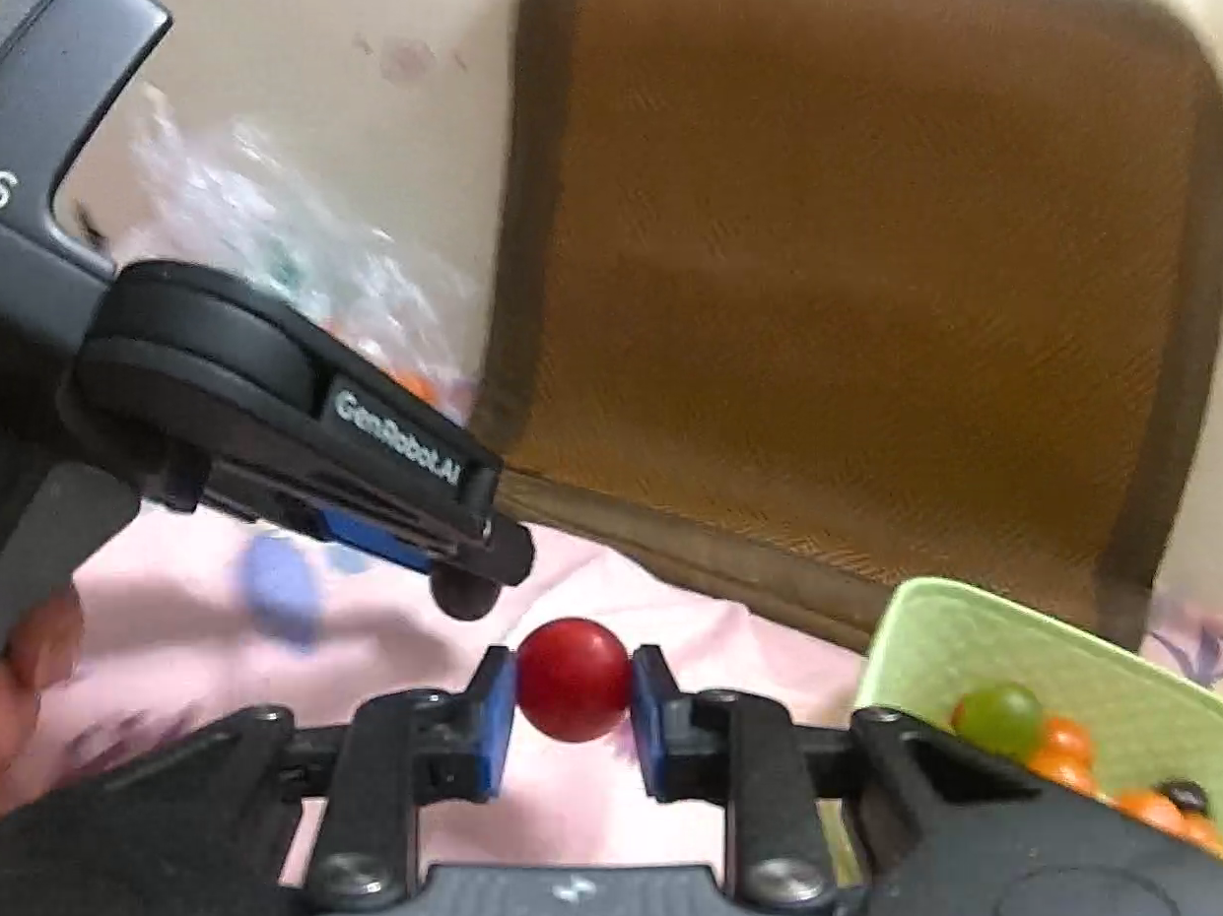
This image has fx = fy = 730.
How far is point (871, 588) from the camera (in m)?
0.308
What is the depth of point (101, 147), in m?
0.516
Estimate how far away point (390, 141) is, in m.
0.403
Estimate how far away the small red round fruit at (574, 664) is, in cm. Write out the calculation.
True size ≈ 2.5 cm
Edges: (574, 617), (574, 743)
Apparent size = 743 - 617 = 126 px
Depth = focal length * true size / apparent size = 730 * 2.5 / 126 = 14.5 cm
